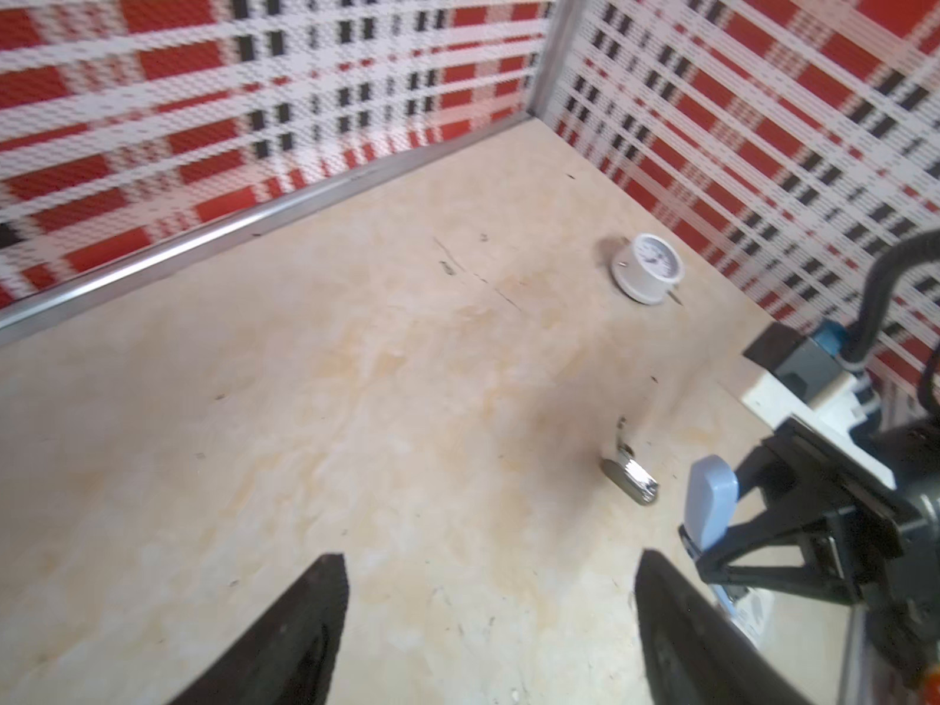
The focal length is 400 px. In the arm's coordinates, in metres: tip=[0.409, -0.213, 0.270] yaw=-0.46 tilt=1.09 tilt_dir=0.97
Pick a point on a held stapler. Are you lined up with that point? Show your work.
Held stapler: at (710, 509)
Going straight down, the gripper lands at: (401, 624)
Offset right in the image ≈ 0.163 m
Offset up in the image ≈ 0.049 m
Image right, in the arm's axes = (cos(yaw), sin(yaw)) = (cos(-0.46), sin(-0.46)) = (0.896, -0.444)
Image up, in the arm's axes = (-sin(yaw), cos(yaw)) = (0.444, 0.896)
Move = offset right × image right + offset up × image up = 0.163 × (0.896, -0.444) + 0.049 × (0.444, 0.896) = (0.168, -0.028) m
New position = tip + move = (0.409, -0.213) + (0.168, -0.028) = (0.577, -0.241) m
Length of the move = √(0.168² + (-0.028)²) = 0.170 m
Lined up (within 0.02 m)? 0.170 ≥ 0.02, so no
